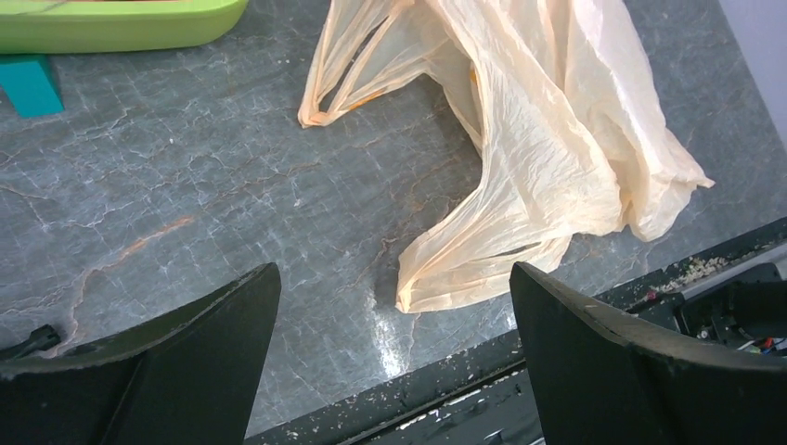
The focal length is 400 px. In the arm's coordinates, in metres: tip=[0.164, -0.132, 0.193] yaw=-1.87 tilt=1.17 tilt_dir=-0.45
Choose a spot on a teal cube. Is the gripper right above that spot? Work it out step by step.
Teal cube: pixel (25, 74)
Going straight down, the gripper lands at: (319, 306)
Error right in the picture ~ -0.209 m
Error up in the picture ~ 0.150 m
Picture right, in the arm's axes = (cos(yaw), sin(yaw)) = (cos(-1.87), sin(-1.87)) = (-0.295, -0.956)
Picture up, in the arm's axes = (-sin(yaw), cos(yaw)) = (0.956, -0.295)
Move = error right * picture right + error up * picture up = -0.209 * (-0.295, -0.956) + 0.150 * (0.956, -0.295) = (0.205, 0.156) m
Goal = tip + move = (0.164, -0.132) + (0.205, 0.156) = (0.369, 0.024) m
Length of the move = sqrt(0.205**2 + 0.156**2) = 0.258 m
Lined up (within 0.02 m)? 0.258 >= 0.02, so no
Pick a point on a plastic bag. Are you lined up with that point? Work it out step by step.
Plastic bag: pixel (536, 62)
Going straight down, the gripper lands at: (319, 306)
Error right in the picture ~ 0.127 m
Error up in the picture ~ 0.165 m
Picture right, in the arm's axes = (cos(yaw), sin(yaw)) = (cos(-1.87), sin(-1.87)) = (-0.295, -0.956)
Picture up, in the arm's axes = (-sin(yaw), cos(yaw)) = (0.956, -0.295)
Move = error right * picture right + error up * picture up = 0.127 * (-0.295, -0.956) + 0.165 * (0.956, -0.295) = (0.120, -0.170) m
Goal = tip + move = (0.164, -0.132) + (0.120, -0.170) = (0.284, -0.302) m
Length of the move = sqrt(0.120**2 + (-0.170)**2) = 0.208 m
Lined up (within 0.02 m)? 0.208 >= 0.02, so no
